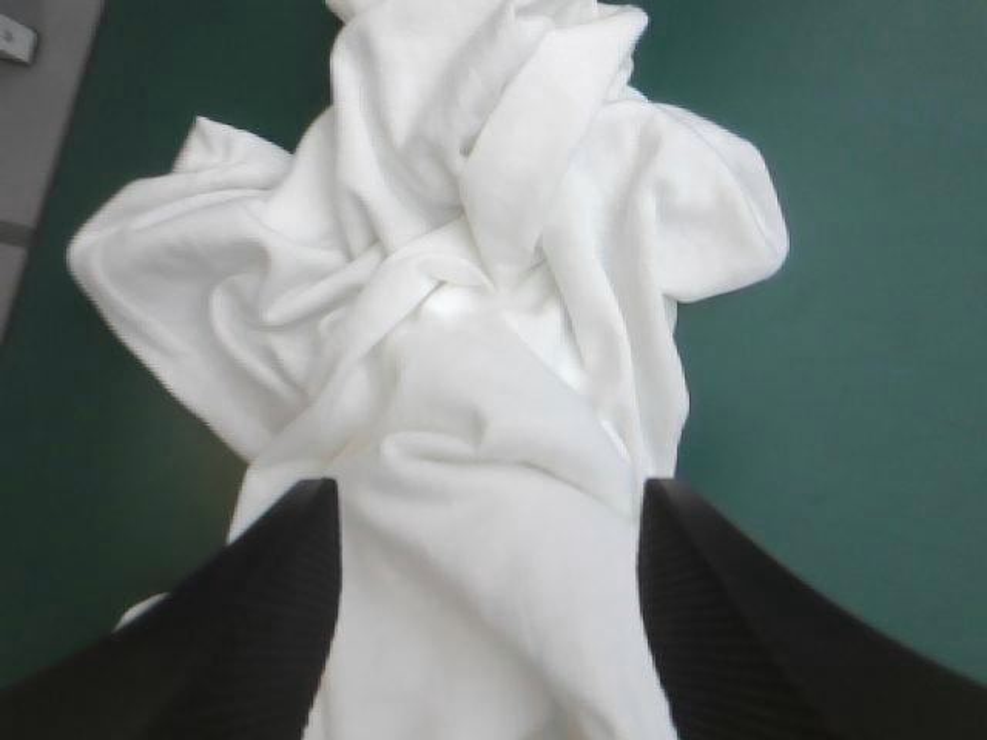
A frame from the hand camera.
On which side, left or right, of the fingers is the cloth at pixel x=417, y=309?
=> Left.
Determine if the end effector, advanced 20 centimetres along its pointing direction, would still be short of the cloth. Yes or no?
=> No.
